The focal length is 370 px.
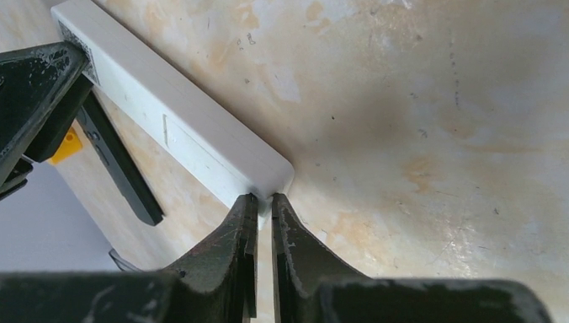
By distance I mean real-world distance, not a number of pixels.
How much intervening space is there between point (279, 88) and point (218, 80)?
0.035 metres

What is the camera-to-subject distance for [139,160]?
279 millimetres

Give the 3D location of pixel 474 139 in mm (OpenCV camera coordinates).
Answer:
(51, -6, 98)

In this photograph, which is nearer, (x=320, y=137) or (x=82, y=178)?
(x=320, y=137)

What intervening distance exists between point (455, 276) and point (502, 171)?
51 mm

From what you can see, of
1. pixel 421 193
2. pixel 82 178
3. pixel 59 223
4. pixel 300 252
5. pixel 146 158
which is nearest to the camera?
pixel 300 252

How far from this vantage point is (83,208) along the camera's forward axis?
2.061ft

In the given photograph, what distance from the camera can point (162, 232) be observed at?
1.159ft

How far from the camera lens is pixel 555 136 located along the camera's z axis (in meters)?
0.085

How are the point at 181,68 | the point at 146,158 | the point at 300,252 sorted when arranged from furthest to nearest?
the point at 146,158
the point at 181,68
the point at 300,252

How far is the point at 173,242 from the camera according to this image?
1.139 feet

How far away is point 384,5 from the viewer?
0.303ft

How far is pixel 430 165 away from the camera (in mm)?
112

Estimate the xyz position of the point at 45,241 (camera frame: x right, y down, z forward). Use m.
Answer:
(-0.397, 0.132, 0.590)

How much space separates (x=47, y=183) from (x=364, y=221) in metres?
0.611

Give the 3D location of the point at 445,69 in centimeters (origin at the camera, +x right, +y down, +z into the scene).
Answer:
(4.1, -2.3, 9.2)

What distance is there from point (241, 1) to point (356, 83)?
0.049 m

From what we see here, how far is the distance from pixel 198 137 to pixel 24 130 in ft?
0.308

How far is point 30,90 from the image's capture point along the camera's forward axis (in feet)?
0.561

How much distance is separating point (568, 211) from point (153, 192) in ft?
0.903

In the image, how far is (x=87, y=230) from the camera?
0.636 meters

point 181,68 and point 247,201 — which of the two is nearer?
point 247,201

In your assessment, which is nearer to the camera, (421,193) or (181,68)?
(421,193)
